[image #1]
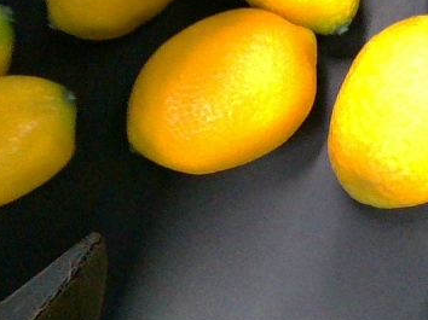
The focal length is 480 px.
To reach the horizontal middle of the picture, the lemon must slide left.
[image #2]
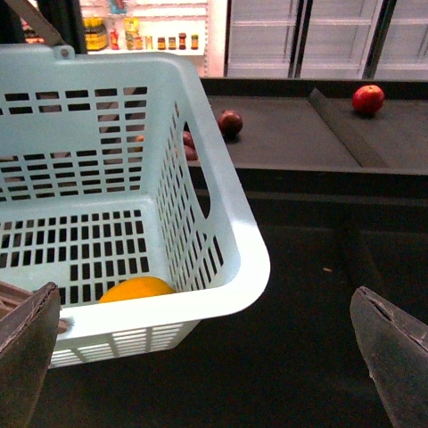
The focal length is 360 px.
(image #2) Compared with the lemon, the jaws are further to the right in the image.
